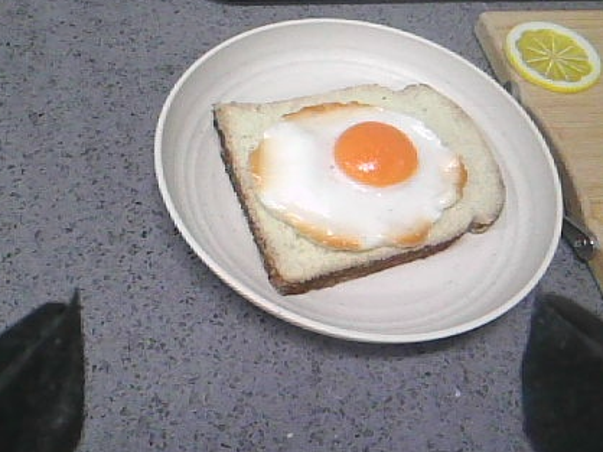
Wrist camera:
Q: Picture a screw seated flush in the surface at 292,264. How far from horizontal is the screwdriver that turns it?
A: Approximately 88°.
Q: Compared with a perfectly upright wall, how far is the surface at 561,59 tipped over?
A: Approximately 86°.
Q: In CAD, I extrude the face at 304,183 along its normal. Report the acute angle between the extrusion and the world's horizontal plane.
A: Approximately 83°.
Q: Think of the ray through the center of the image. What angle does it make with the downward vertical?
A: Approximately 36°.
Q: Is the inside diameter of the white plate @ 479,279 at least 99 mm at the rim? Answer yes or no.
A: Yes.
